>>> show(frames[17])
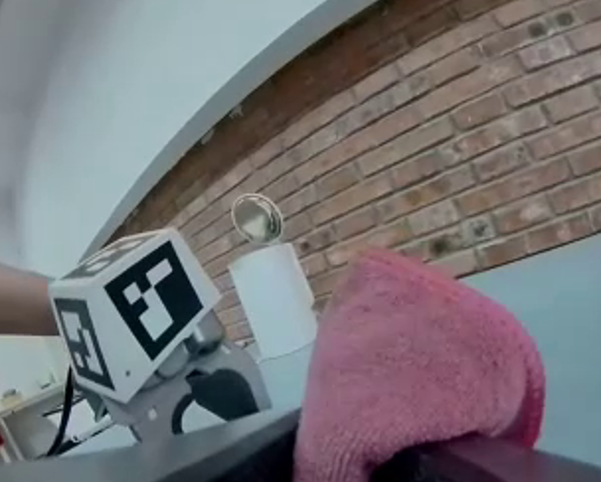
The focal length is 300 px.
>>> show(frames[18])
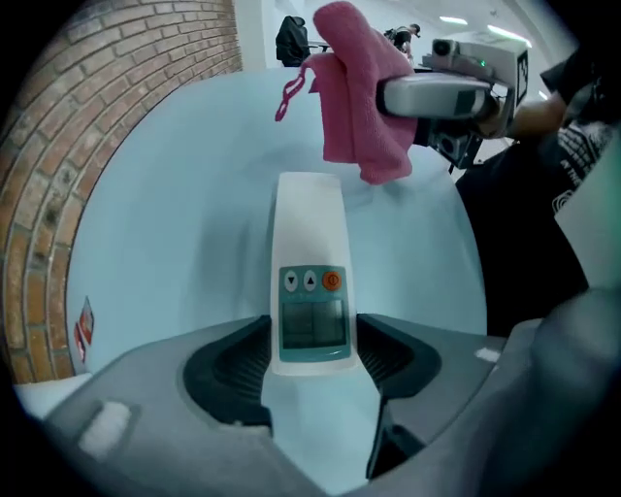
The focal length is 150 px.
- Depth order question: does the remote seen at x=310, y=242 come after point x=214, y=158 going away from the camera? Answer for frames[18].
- no
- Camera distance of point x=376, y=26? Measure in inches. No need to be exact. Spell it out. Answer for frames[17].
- twenty-four inches
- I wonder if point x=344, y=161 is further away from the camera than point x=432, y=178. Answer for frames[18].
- no
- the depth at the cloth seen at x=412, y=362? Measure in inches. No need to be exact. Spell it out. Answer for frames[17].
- three inches
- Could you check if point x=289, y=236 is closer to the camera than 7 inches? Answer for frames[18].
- yes
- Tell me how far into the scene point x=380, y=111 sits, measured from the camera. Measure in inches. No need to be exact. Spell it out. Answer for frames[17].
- twenty-five inches
